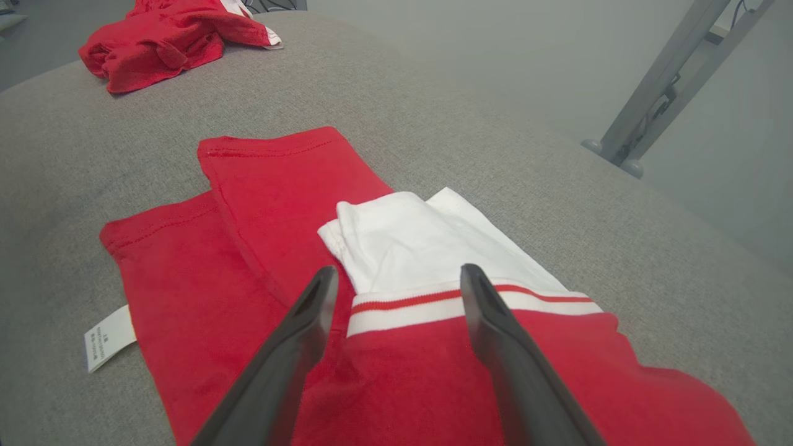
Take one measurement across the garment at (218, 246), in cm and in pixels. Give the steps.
Real size ≈ 18.2 cm
Endpoints: (139, 343), (316, 129)
Apparent size = √((316 − 139)² + (343 − 129)²) = 278 px
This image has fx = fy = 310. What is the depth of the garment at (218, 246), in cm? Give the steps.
Distance from the camera = focal length × real size ÷ apparent size = 310 × 18.2 ÷ 278 = 20.3 cm
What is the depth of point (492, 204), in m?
0.229
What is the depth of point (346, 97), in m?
0.298
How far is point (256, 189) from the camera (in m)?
0.197
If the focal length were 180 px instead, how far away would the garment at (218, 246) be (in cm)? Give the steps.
Distance from the camera = focal length × real size ÷ apparent size = 180 × 18.2 ÷ 278 = 11.8 cm
